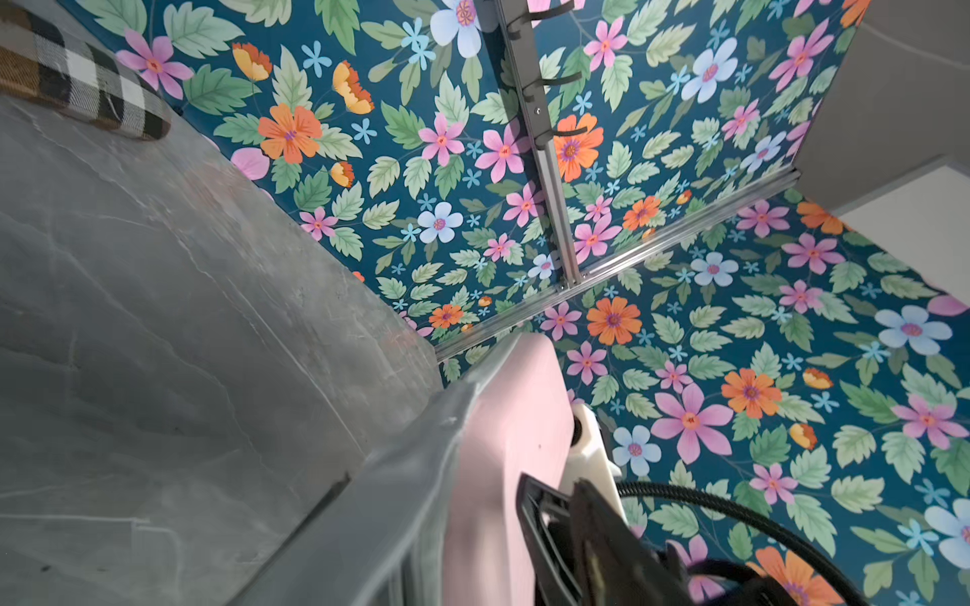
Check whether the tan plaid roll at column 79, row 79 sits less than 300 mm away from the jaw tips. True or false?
false
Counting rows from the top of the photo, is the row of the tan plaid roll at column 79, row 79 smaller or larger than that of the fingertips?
smaller
